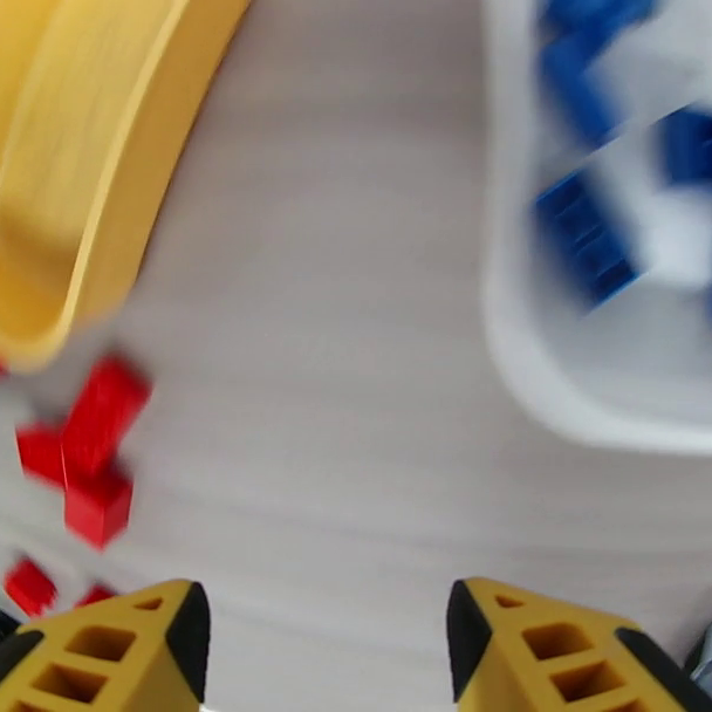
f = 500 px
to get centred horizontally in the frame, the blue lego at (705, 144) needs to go left.
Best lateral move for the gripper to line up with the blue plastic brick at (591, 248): right.
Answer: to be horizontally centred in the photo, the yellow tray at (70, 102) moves right.
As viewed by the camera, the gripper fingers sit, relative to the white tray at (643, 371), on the left.
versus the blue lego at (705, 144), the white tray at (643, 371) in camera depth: farther
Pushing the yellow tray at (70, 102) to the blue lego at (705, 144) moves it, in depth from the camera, closer
